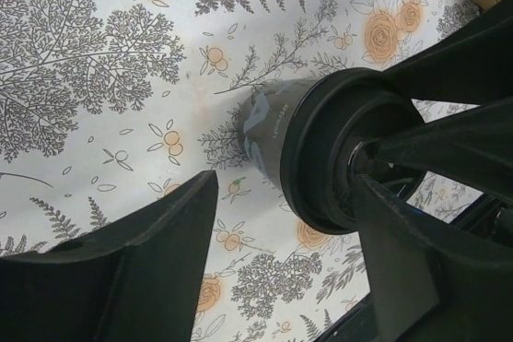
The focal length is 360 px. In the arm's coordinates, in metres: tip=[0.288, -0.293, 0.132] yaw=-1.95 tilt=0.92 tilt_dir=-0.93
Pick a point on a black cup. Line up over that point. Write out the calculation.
Black cup: pixel (309, 130)
Spot straight below the gripper: (192, 146)
Offset right in the picture: about 0.019 m
Offset up in the picture: about 0.019 m
Picture right, in the arm's axes = (cos(yaw), sin(yaw)) = (cos(-1.95), sin(-1.95)) = (-0.370, -0.929)
Picture up, in the arm's axes = (-sin(yaw), cos(yaw)) = (0.929, -0.370)
Move = offset right * picture right + offset up * picture up = 0.019 * (-0.370, -0.929) + 0.019 * (0.929, -0.370) = (0.011, -0.025) m
New position = tip + move = (0.288, -0.293) + (0.011, -0.025) = (0.299, -0.318) m
Distance to move = sqrt(0.011^2 + (-0.025)^2) = 0.027 m
Lined up before moving (within 0.02 m)? 0.027 >= 0.02, so no
